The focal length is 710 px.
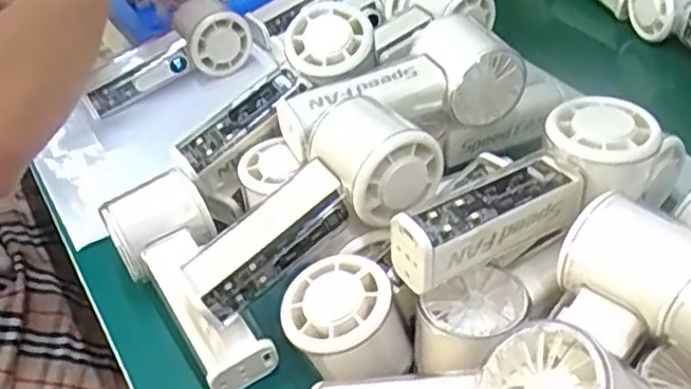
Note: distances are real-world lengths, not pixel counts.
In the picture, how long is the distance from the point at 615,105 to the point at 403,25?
250 mm

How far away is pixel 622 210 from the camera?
0.341 metres

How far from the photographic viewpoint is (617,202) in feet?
1.113

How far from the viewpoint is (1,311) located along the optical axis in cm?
64.0

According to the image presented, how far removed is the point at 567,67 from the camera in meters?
0.679

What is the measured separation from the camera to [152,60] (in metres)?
0.569

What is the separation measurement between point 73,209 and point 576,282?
39.1cm

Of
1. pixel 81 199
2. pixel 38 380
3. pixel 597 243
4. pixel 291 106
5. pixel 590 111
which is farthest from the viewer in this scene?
pixel 38 380

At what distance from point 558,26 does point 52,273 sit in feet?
1.703

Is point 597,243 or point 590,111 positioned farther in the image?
point 590,111

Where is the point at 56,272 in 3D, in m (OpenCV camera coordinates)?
(-0.260, 0.070, 0.641)

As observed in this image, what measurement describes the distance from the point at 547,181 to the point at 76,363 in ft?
1.553

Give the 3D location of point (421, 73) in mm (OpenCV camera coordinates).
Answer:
(47, -75, 442)

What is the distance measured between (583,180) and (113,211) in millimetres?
273

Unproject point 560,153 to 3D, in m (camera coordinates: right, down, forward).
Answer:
(0.110, -0.021, 0.364)

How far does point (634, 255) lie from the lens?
0.346 metres

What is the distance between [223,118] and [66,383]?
1.085ft

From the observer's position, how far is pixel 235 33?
0.588 meters

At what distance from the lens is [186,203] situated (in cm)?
43.2

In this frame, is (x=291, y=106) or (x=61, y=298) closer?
(x=291, y=106)

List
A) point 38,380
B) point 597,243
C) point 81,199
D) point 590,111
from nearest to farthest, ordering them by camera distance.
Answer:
point 597,243 → point 590,111 → point 81,199 → point 38,380

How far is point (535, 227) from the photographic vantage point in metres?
0.366

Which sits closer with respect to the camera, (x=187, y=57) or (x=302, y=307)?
(x=302, y=307)
